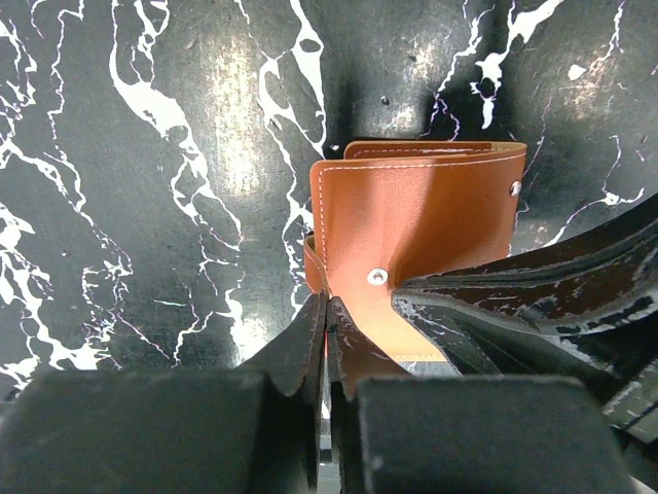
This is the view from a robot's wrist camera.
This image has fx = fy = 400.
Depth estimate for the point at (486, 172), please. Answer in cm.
15.1cm
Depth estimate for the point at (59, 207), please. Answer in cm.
17.4cm
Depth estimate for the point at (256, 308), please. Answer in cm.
20.0cm
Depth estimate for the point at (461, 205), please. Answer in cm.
15.7cm
